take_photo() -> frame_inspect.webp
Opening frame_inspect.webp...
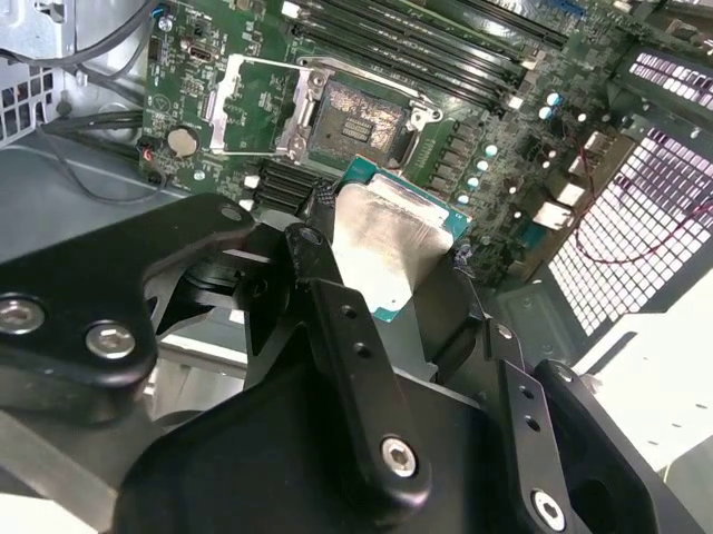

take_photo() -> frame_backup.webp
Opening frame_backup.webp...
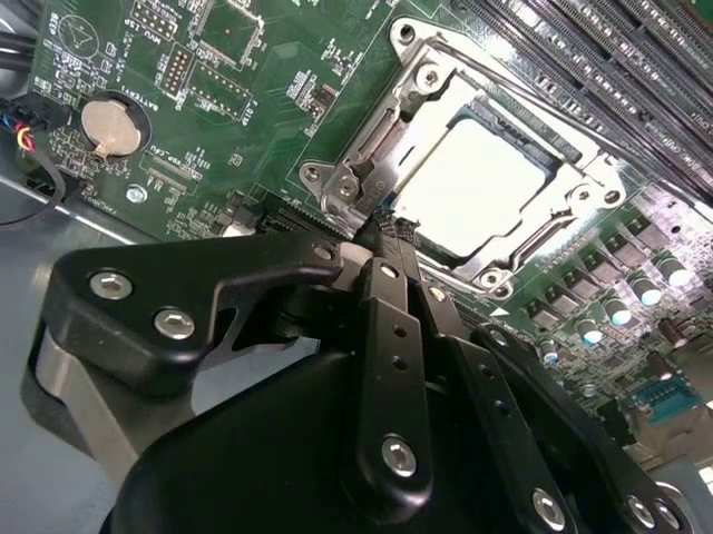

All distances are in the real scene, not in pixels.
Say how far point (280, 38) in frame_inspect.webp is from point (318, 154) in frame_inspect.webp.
7.8 centimeters
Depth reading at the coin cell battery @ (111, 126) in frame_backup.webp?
14.8 centimeters
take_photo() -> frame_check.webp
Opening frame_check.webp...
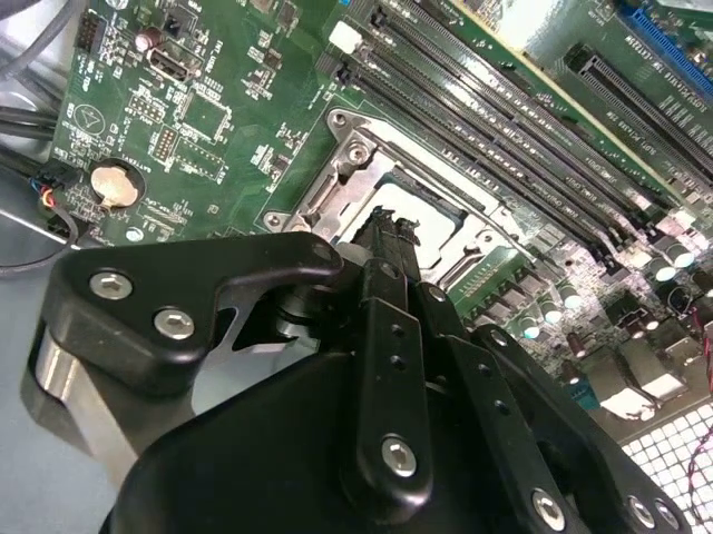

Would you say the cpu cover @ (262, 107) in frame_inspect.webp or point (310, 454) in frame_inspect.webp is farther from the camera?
the cpu cover @ (262, 107) in frame_inspect.webp
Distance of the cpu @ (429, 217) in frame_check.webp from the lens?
18.8 centimeters
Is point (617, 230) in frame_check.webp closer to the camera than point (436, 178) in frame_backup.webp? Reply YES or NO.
NO
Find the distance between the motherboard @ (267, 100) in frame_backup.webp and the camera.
14.7 centimeters
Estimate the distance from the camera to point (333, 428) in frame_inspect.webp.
6.8 centimeters
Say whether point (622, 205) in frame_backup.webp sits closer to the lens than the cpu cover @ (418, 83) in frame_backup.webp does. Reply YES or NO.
NO
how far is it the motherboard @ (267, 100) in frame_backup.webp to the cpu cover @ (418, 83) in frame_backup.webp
5.0 centimeters
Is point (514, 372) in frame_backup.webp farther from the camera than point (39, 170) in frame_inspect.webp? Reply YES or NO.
NO
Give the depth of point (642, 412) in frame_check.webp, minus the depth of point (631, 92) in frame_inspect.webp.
-5.4 centimeters
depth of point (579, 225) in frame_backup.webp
16.7 centimeters
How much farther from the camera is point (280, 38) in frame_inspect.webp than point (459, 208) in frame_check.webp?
8.7 centimeters
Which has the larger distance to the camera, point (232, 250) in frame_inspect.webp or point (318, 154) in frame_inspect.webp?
point (318, 154) in frame_inspect.webp
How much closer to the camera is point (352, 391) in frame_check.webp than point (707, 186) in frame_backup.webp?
7.7 centimeters
